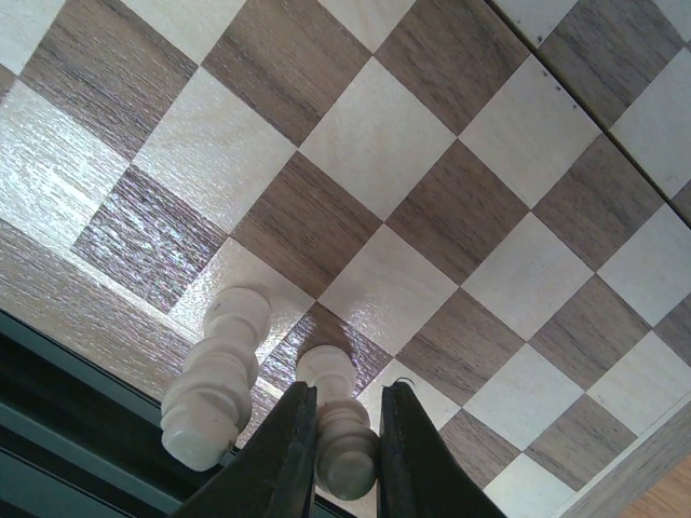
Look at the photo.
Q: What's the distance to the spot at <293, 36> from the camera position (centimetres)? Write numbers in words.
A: Ten centimetres.
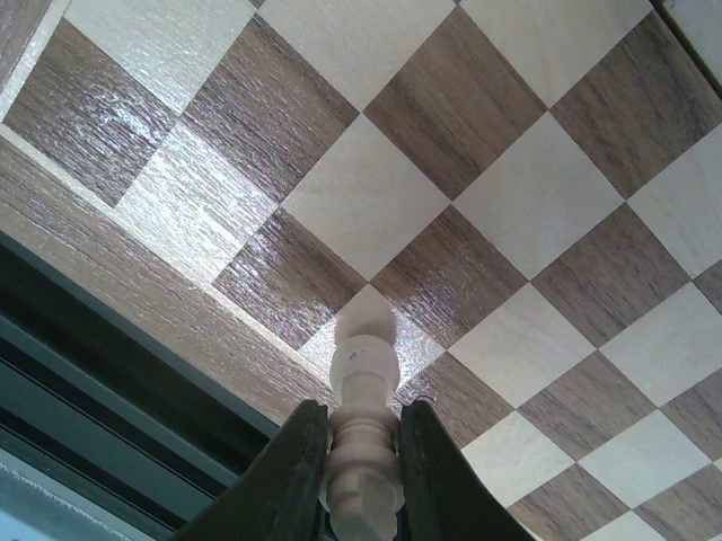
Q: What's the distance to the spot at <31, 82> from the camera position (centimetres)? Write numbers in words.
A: Ten centimetres.
